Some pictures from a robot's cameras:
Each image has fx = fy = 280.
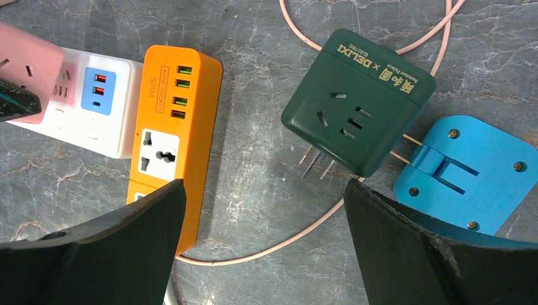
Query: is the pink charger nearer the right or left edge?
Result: Left
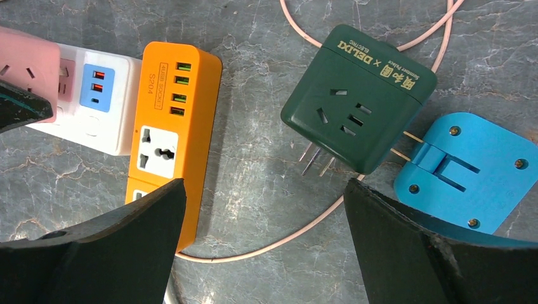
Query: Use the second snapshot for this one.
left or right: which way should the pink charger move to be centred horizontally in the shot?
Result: Right
